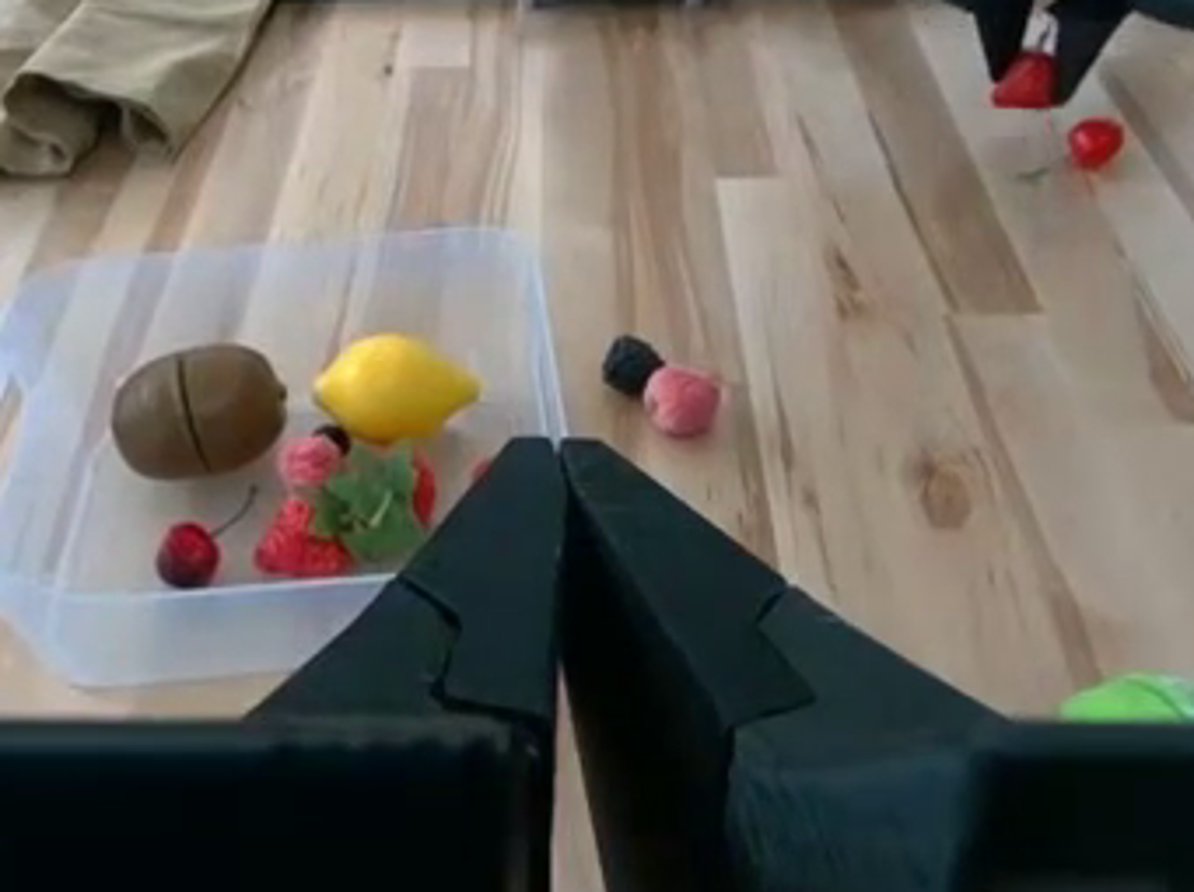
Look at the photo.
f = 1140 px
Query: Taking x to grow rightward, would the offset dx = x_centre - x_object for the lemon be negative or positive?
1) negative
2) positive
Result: 2
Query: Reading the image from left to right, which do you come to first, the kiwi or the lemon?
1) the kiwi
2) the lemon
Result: 1
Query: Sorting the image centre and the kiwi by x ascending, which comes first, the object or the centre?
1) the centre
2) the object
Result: 2
